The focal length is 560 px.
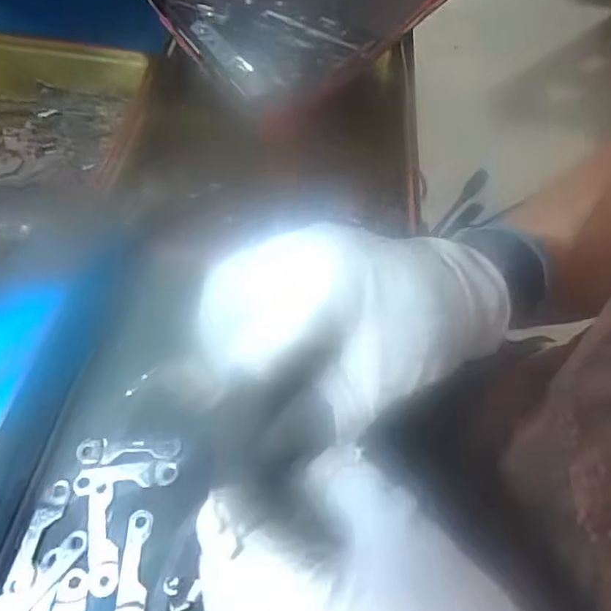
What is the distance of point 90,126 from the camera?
1.545ft

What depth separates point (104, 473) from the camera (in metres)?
0.277

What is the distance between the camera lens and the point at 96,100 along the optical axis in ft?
1.633

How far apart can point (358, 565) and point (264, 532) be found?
31mm

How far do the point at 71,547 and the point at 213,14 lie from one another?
0.419 metres

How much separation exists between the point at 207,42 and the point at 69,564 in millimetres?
398

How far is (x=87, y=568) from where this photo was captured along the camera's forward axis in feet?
0.834

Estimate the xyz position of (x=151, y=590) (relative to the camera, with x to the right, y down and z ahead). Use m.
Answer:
(-0.062, 0.115, 0.252)

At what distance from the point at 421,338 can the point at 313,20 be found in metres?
0.387

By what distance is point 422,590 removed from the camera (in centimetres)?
17.3

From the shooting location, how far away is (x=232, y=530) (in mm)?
186

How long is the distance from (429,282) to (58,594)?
0.196m

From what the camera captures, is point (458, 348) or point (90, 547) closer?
point (458, 348)

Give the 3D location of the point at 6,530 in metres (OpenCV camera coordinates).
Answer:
(-0.125, 0.092, 0.258)

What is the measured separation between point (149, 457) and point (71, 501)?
3.6 centimetres

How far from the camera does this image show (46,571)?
25.4cm

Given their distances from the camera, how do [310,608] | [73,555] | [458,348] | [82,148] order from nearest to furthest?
1. [310,608]
2. [458,348]
3. [73,555]
4. [82,148]

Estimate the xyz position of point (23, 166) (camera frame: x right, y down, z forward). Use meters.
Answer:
(-0.222, -0.113, 0.445)

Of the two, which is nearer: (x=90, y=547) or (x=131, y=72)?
(x=90, y=547)

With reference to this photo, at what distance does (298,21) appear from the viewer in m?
0.483

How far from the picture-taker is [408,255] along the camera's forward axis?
0.733 feet

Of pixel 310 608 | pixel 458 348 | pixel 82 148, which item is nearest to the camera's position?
pixel 310 608

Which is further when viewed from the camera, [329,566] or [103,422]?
[103,422]
